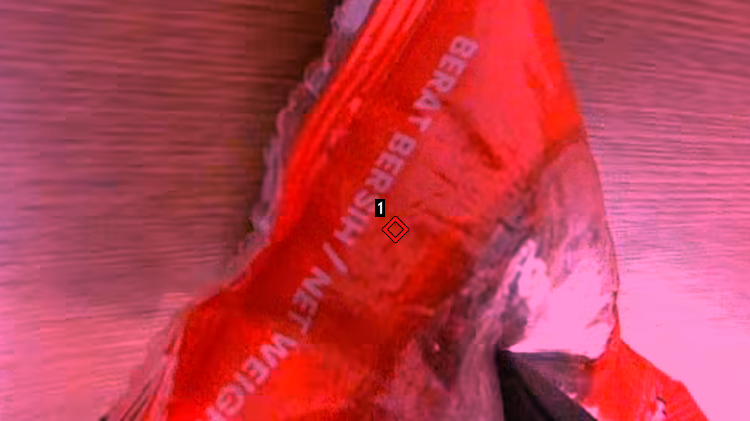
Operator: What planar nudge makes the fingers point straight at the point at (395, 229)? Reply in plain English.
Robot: 0.3 inches right and 1.4 inches up, then it's aligned.
